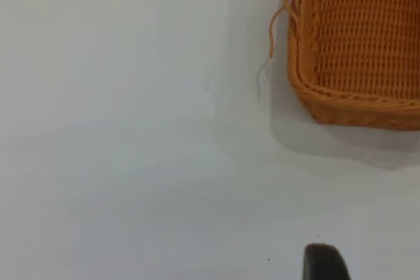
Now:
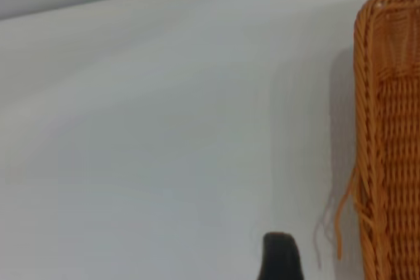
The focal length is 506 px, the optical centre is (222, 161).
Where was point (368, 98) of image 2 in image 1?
out of view
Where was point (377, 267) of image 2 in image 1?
[298, 55]
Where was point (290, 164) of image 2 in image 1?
[242, 25]
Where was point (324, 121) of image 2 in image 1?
out of view
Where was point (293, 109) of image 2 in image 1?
out of view
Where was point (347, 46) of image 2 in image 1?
out of view
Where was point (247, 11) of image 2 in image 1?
out of view
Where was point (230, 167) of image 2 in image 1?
[192, 25]
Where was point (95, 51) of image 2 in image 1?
out of view
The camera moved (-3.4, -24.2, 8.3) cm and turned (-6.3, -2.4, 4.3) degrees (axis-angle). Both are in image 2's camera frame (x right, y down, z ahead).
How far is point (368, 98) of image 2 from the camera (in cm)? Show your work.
Match in image 1: out of view, so can't triangulate
Estimated depth: about 42.5 cm
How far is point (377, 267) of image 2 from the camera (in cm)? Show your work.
Match in image 1: (298, 55)
Lens distortion: small
Corrected for the turn = (298, 55) rotated by (6.3, 2.4, -4.3) degrees = (312, -12)
Shift in y = -12 - 267 = -279 px
Pixels from centre = -12 - 161 = -173 px
Depth = (focal length * move down - pixels from centre * move ahead) / shift = (506 * (-24.2) - (-173) * 8.3) / (-279) = (-12245.2 - (-1435.9)) / (-279) = -10809.3 / (-279) = 38.7 cm
